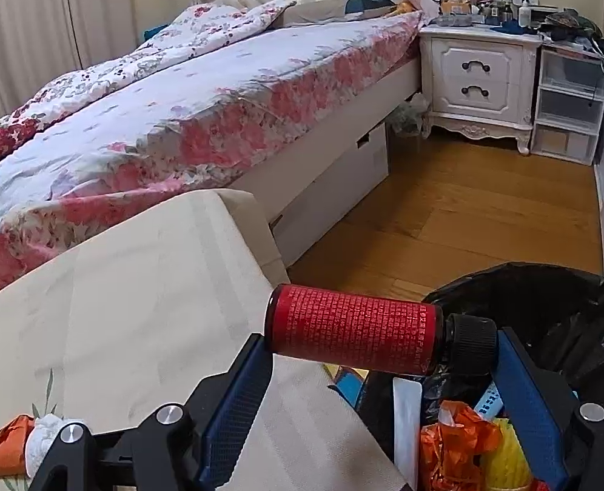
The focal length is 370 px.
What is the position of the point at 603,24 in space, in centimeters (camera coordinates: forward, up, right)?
(112.1, 111.9, 139.7)

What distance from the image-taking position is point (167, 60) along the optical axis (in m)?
1.291

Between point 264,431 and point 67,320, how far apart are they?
18.4 centimetres

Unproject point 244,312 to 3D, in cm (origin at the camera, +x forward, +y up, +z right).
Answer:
(20.6, -3.7, -3.3)

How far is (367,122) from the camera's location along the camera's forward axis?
1270 mm

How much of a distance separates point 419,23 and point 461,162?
26.67 inches

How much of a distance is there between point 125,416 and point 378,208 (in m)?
1.244

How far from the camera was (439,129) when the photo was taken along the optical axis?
1.685 meters

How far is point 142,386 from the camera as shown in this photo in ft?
0.589

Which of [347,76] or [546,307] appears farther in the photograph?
[347,76]

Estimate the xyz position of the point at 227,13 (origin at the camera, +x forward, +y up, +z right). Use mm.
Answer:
(2004, 1443, -544)

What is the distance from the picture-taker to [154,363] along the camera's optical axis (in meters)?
0.190

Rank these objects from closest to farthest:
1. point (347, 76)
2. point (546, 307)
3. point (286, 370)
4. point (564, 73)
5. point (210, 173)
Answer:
point (286, 370) < point (546, 307) < point (210, 173) < point (347, 76) < point (564, 73)

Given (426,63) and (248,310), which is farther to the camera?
(426,63)

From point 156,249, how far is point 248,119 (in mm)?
588

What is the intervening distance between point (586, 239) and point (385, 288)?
0.723 meters

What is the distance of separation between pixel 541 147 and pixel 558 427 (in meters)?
1.767

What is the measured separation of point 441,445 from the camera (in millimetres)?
183

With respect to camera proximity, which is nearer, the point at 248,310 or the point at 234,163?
the point at 248,310

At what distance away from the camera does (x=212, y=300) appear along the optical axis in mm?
218

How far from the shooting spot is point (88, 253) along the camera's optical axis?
0.972 feet

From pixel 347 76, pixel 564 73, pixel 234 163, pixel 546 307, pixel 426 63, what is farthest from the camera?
pixel 426 63

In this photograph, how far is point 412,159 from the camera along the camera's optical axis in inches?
61.34
